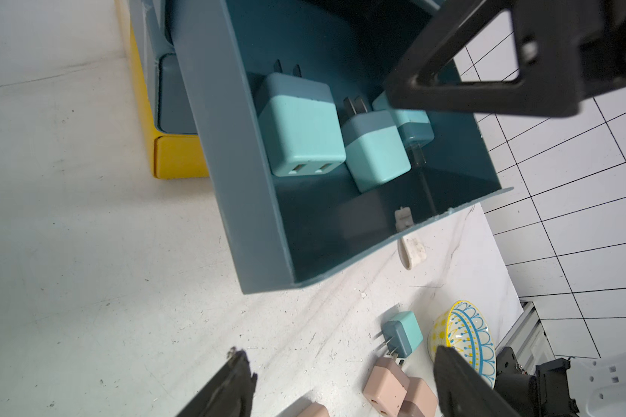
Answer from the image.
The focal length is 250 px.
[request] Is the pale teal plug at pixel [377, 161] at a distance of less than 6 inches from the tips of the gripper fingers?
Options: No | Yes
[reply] Yes
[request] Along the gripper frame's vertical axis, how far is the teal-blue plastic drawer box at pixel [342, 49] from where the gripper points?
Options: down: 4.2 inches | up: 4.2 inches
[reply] up: 4.2 inches
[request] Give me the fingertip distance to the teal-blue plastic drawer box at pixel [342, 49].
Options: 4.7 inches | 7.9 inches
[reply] 7.9 inches
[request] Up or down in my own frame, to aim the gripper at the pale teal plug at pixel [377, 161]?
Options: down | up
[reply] up
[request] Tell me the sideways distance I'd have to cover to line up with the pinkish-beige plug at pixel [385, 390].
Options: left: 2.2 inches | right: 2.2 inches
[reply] right: 2.2 inches
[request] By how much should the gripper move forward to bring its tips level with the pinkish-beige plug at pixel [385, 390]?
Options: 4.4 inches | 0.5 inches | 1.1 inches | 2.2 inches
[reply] 4.4 inches
